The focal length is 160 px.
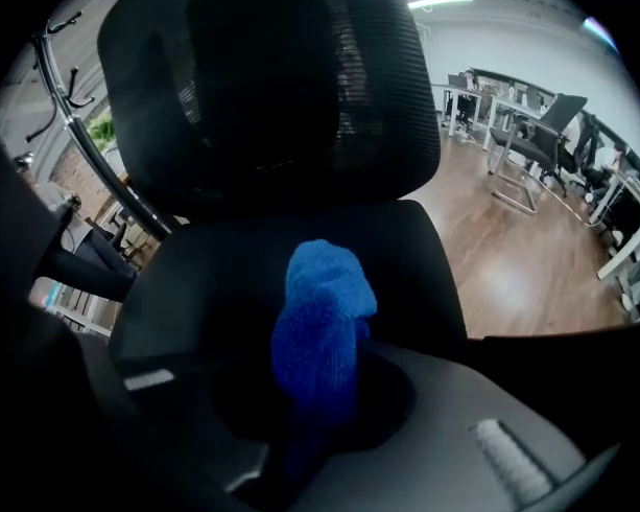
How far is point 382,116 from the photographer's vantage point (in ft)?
0.337

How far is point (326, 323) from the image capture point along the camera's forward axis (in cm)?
7.0

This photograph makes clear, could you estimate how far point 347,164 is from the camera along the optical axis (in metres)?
0.151

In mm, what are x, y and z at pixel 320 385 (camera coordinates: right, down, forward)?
(0, 60, 61)

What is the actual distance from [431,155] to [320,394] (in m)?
0.212

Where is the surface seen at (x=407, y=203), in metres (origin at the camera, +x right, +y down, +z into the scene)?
(0.106, -0.063, 0.171)

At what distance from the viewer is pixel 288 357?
0.222 feet

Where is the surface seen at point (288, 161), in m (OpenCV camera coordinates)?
(-0.035, -0.105, 0.158)

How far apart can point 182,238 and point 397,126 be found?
0.374 m

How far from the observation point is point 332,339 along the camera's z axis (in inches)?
2.66

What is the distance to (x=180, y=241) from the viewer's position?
0.804 ft

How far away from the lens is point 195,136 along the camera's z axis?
0.424 feet

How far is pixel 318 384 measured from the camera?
0.201 feet

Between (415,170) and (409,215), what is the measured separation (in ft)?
0.164

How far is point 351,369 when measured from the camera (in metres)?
0.066
